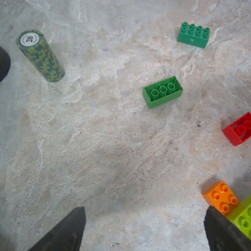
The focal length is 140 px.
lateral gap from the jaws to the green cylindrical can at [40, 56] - Left 16 cm.
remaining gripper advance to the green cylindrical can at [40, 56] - 18 cm.
